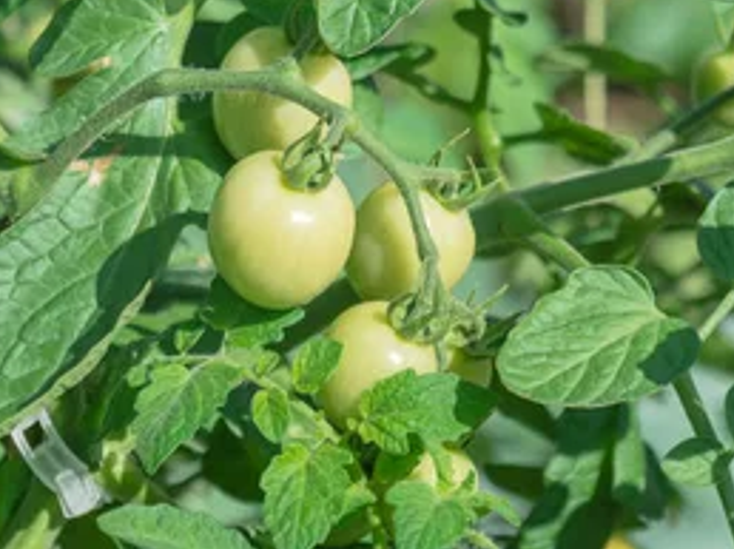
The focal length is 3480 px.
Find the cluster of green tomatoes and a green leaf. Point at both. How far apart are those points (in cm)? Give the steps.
Cluster of green tomatoes: at (322, 226), depth ≈ 96.0 cm
Green leaf: at (69, 277), depth ≈ 98.5 cm
Gap across the image ≈ 7.3 cm
Depth gap = 98.5 - 96.0 = 2.5 cm
Distance = √(gap across the image² + depth gap²) = √(7.3² + 2.5²) = 7.7 cm
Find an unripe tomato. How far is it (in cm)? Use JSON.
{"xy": [277, 234], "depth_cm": 95.3}
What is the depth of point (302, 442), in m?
0.949
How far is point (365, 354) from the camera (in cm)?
96.9
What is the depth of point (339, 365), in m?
0.965
